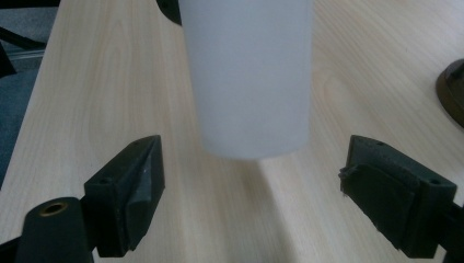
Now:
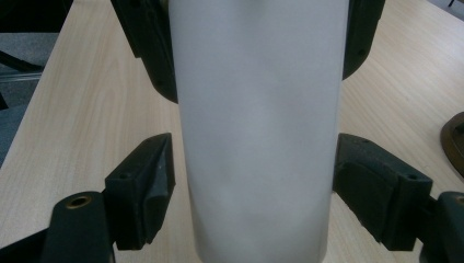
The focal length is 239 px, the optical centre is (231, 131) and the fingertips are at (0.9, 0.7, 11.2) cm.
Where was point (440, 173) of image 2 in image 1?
[434, 119]
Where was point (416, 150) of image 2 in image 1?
[410, 96]
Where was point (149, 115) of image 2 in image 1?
[154, 69]
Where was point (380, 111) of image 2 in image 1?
[377, 61]
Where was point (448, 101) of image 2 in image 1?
[447, 50]
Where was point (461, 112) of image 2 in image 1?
[458, 59]
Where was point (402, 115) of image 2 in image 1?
[399, 65]
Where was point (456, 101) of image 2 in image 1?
[457, 50]
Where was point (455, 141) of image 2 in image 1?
[449, 86]
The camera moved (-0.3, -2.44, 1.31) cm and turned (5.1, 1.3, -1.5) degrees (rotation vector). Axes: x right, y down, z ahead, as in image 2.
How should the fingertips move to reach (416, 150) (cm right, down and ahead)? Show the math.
Match in image 1: (410, 96)
Lens distortion: small
Without the rotation = (410, 96) rotated by (-5.1, -1.3, 1.5) degrees = (401, 122)
Disparity in y = 122 - 150 = -28 px
Pixels from centre = 122 - 131 = -9 px
Depth = (focal length * move down - pixels from centre * move ahead) / disparity = (239 * (-2.44) - (-9) * 1.31) / (-28) = (-583.16 - (-11.79)) / (-28) = -571.37 / (-28) = 20.4 cm
Right of the camera ~ 16.0 cm
Down from the camera ~ 1.6 cm
Offset = (right, down, depth) - fingertips = (16.0, 1.6, 20.4) - (0.9, 0.7, 11.2) = (15.1, 0.9, 9.2) cm
Between the fingers? no
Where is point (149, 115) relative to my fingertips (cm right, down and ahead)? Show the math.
Match in image 1: (154, 69)
Lens distortion: small
Without the rotation = (154, 69) rotated by (-5.1, -1.3, 1.5) degrees = (151, 89)
Disparity in y = 89 - 115 = -26 px
Pixels from centre = 89 - 131 = -42 px
Depth = (focal length * move down - pixels from centre * move ahead) / disparity = (239 * (-2.44) - (-42) * 1.31) / (-26) = (-583.16 - (-55.02)) / (-26) = -528.14 / (-26) = 20.3 cm
Right of the camera = (x - centre x) * depth / focal length = (149 - 231) * 20.3 / 239 = -7.0 cm
Down from the camera = (y - centre y) * depth / focal length = (115 - 131) * 20.3 / 239 = -1.4 cm
Offset = (right, down, depth) - fingertips = (-7.0, -1.4, 20.3) - (0.9, 0.7, 11.2) = (-7.9, -2.1, 9.1) cm
Between the fingers? no
